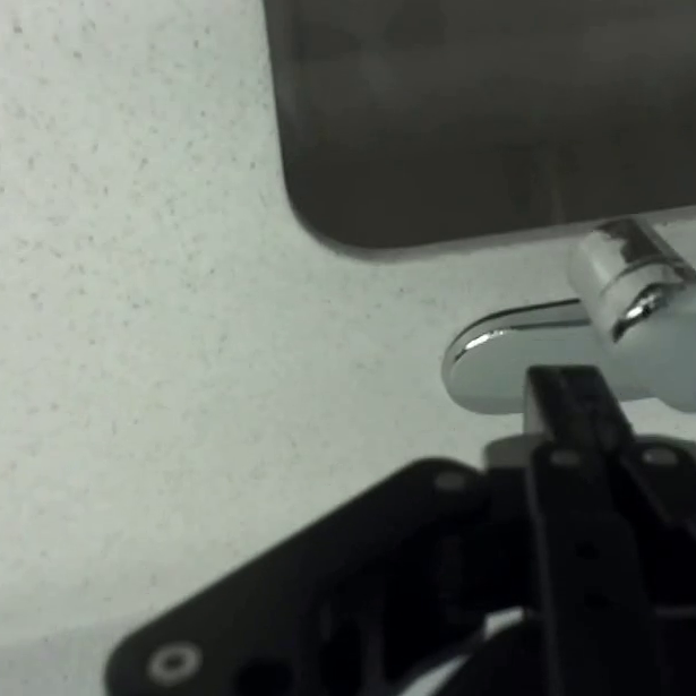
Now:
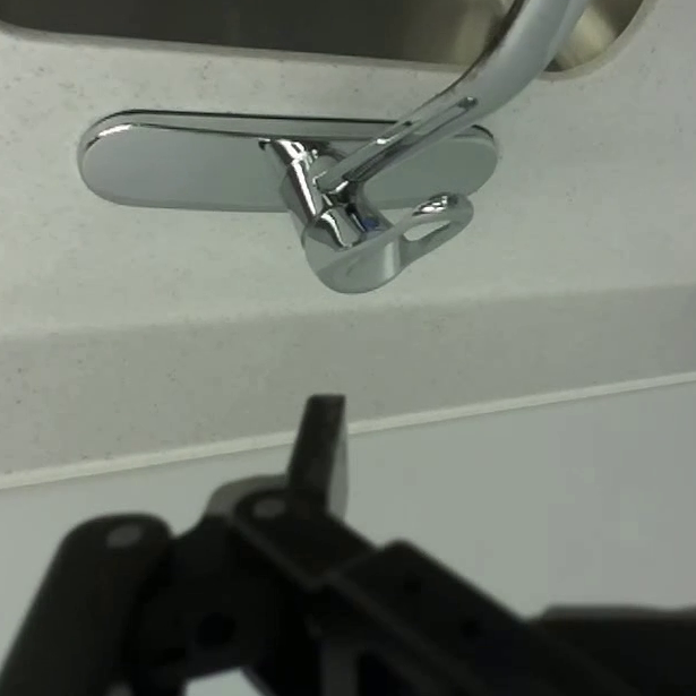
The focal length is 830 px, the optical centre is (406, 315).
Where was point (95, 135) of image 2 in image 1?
[461, 347]
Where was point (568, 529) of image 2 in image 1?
out of view
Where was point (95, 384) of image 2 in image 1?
hidden
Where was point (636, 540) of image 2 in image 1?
out of view
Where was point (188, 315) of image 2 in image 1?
hidden
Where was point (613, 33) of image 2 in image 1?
out of view
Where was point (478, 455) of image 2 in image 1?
out of view
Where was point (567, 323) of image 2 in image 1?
out of view
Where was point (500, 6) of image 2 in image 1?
out of view
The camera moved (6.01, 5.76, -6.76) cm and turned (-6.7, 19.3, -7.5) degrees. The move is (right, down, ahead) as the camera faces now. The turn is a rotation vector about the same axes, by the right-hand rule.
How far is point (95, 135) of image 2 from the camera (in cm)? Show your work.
Match in image 1: (461, 347)
Lens distortion: small
Corrected for the turn = (461, 347) rotated by (6.7, -19.3, 7.5) degrees = (178, 237)
Parallax in y = 237 - 135 = 102 px
Pixels from centre = 237 - 315 = -78 px
Depth = (focal length · move down - pixels from centre · move ahead) / parallax = (830 · 5.76 - (-78) · (-6.76)) / 102 = (4780.8 - 527.28) / 102 = 4253.52 / 102 = 41.7 cm
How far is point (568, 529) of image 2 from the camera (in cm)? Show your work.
Match in image 1: out of view, so can't triangulate
Depth by eye ≈ 54.7 cm
